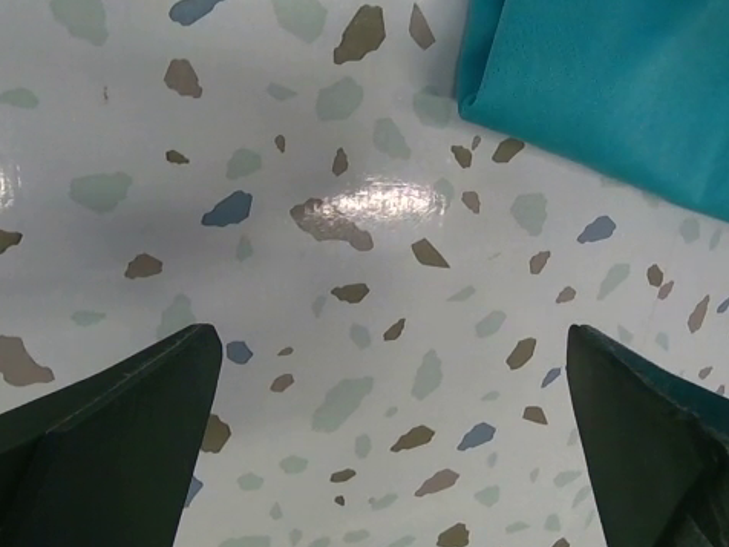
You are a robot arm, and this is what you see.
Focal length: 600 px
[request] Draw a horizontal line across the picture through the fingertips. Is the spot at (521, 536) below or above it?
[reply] below
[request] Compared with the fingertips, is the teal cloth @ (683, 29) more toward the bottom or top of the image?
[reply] top
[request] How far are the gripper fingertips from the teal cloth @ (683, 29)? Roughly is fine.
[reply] approx. 16 centimeters
